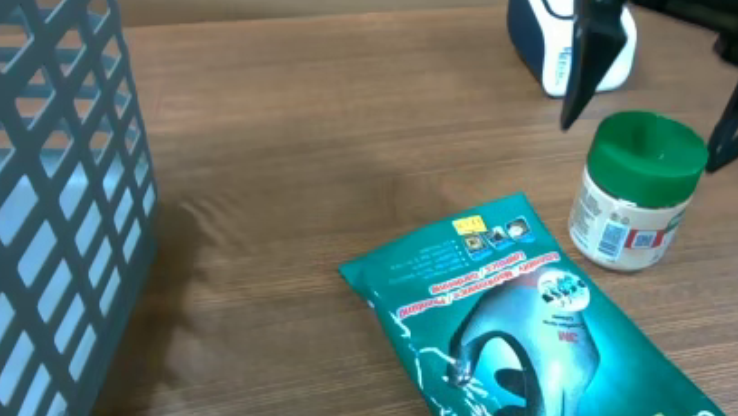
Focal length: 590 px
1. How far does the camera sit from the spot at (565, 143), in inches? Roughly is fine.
approx. 19in
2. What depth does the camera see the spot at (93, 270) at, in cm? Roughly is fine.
approx. 30cm
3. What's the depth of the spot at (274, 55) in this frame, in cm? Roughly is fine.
approx. 58cm
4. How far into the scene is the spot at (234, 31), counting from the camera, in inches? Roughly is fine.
approx. 24in
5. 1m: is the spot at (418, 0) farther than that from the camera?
no
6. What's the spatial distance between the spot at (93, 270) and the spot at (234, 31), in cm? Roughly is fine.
approx. 38cm
